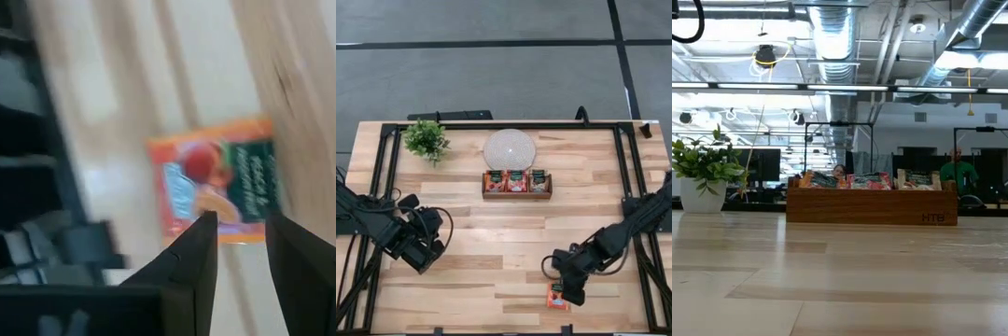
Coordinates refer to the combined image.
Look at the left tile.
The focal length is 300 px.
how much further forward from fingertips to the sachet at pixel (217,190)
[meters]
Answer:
0.055
